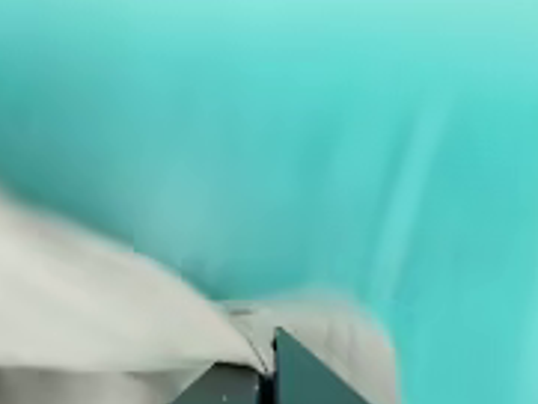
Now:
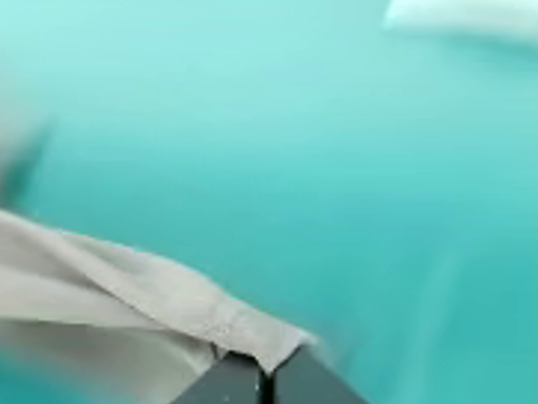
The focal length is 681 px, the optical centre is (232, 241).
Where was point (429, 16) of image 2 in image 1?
out of view
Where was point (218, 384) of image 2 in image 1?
on the gripper
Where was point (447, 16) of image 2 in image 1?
out of view
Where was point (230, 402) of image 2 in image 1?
on the gripper
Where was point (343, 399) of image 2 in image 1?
on the gripper
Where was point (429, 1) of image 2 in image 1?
out of view
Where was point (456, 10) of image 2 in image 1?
out of view
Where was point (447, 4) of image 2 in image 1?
out of view
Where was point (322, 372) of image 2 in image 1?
on the gripper
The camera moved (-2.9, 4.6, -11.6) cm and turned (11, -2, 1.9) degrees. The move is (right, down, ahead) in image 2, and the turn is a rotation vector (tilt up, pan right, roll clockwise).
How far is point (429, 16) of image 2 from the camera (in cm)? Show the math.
Same point in image 1: out of view, so can't triangulate
Depth ~ 64.4 cm
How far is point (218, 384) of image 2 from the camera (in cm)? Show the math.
Same point in image 1: it moves with the camera, so can't triangulate
Depth ~ 13.3 cm
